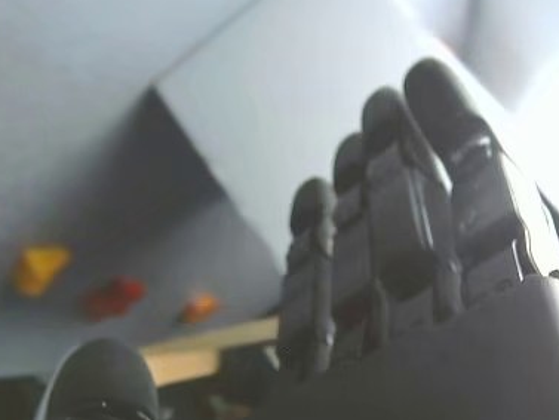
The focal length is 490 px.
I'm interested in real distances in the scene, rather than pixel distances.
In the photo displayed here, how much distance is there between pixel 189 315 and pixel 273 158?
0.45 metres

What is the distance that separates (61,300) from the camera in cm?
46.1

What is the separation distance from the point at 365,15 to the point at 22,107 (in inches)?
7.46

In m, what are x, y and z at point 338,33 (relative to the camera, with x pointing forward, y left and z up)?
(0.283, -0.033, 0.096)

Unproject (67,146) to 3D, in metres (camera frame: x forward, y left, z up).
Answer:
(0.316, 0.127, 0.037)

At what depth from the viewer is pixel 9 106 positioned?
27.3 centimetres

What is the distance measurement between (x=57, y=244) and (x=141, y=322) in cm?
25.2

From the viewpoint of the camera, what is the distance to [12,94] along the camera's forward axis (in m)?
0.27

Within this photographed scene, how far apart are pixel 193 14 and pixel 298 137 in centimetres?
9.0

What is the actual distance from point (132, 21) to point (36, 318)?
31.0 cm

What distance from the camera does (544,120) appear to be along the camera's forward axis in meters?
0.47

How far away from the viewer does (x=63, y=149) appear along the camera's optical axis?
1.038 feet

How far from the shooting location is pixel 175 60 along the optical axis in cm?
30.7

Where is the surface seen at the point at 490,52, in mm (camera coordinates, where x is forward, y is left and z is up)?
(471, -201, 149)

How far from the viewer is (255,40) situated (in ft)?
0.97

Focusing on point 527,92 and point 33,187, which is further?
point 527,92

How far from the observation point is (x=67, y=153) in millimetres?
321

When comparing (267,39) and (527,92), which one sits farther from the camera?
(527,92)

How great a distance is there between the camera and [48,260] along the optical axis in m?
0.38

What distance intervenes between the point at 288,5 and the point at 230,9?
0.109ft

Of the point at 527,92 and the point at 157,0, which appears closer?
the point at 157,0
